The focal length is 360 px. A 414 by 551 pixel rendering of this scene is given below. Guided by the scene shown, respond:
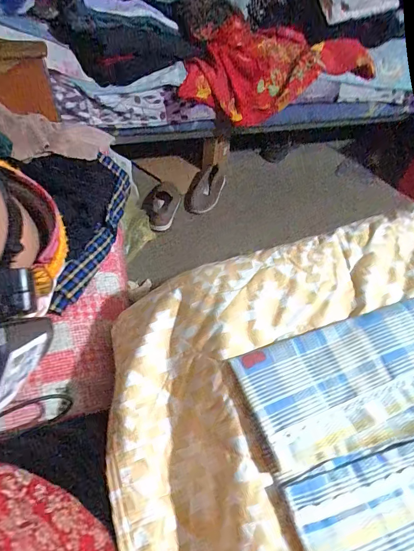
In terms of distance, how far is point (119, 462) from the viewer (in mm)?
387

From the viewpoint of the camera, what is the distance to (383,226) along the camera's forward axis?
1.811 ft

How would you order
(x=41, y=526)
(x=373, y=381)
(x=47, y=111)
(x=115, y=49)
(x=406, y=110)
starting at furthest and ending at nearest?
(x=406, y=110) → (x=115, y=49) → (x=47, y=111) → (x=373, y=381) → (x=41, y=526)

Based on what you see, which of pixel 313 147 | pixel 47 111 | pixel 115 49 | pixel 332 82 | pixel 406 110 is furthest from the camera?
pixel 313 147

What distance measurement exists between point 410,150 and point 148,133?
1024 millimetres

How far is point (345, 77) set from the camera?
1.185 meters

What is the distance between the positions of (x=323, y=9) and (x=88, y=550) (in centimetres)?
159.4

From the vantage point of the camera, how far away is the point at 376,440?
36.9 centimetres

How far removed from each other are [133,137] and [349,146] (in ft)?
2.900

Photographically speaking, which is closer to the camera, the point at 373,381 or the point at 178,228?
the point at 373,381

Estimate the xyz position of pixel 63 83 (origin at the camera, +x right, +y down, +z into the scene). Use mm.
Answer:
(-403, -541, 1008)

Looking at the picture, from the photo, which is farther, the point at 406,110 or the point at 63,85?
the point at 406,110

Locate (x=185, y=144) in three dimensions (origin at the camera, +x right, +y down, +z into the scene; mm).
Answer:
(-78, -472, 1285)

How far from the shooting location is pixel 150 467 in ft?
1.265

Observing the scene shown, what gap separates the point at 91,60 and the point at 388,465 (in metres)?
1.255

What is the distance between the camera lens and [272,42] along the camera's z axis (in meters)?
1.317

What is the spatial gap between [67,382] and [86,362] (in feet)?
0.126

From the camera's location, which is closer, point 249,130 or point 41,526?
point 41,526

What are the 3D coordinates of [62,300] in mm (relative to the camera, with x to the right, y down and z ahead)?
(-228, 39, 567)

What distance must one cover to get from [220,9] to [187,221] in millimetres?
688

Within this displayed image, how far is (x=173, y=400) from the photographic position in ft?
1.436

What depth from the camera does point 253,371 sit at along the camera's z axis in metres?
0.398

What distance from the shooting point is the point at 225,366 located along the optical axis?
406 millimetres
